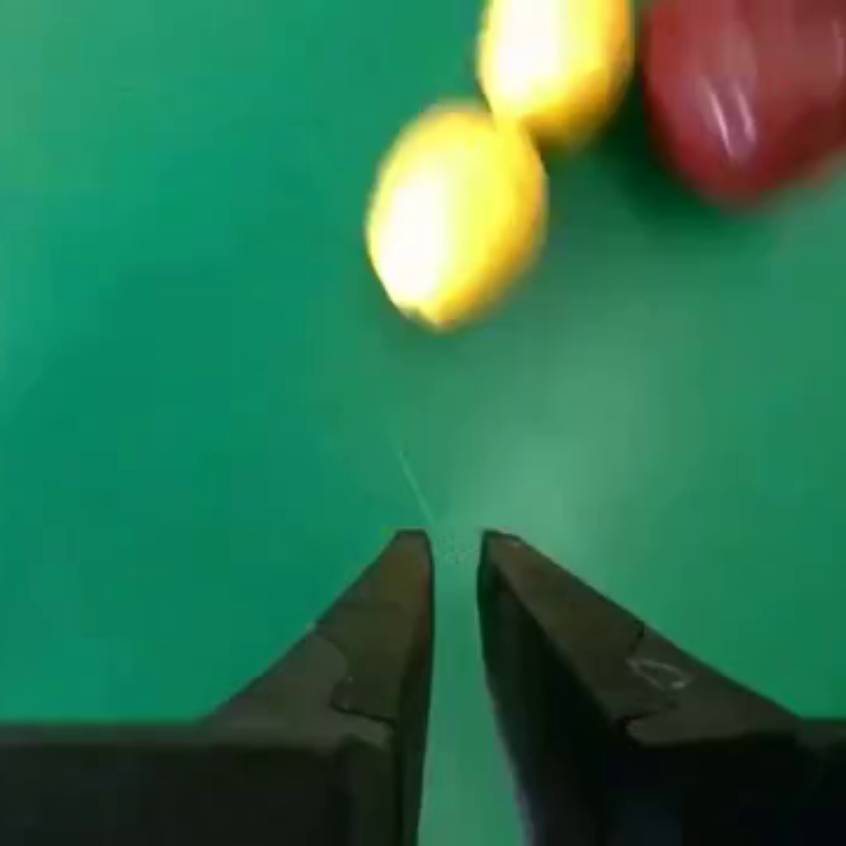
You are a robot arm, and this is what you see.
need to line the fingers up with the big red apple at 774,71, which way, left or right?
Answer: The big red apple at 774,71? right.
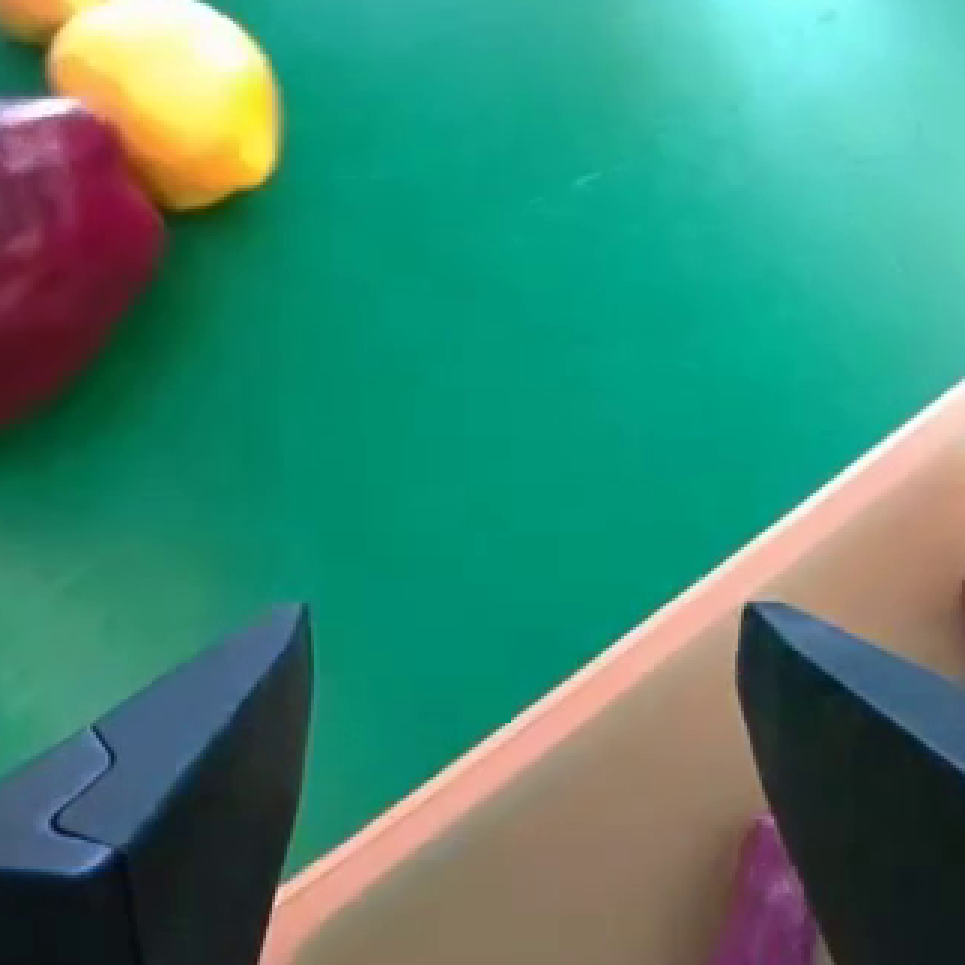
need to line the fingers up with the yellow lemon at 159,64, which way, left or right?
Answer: The yellow lemon at 159,64? left.
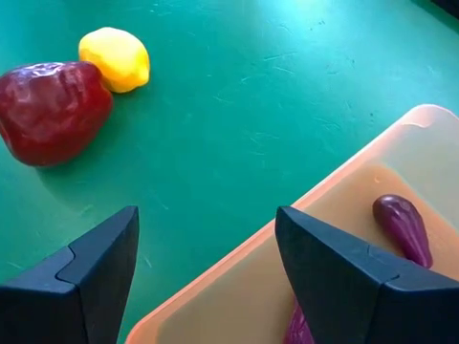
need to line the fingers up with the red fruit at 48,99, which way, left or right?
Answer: The red fruit at 48,99? left.
